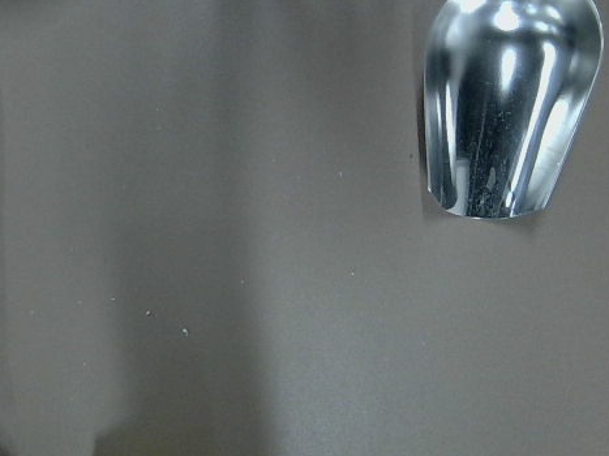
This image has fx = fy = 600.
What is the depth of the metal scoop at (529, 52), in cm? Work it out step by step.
True size ~ 9.4 cm
Opposite edges: (436, 17), (595, 77)
Size in the image = sqrt((595 - 436)**2 + (77 - 17)**2) = 170 px
Distance = focal length * true size / size in the image = 600 * 9.4 / 170 = 33.2 cm
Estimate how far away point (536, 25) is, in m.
0.34
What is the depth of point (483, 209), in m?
0.36
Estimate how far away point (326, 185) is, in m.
0.38
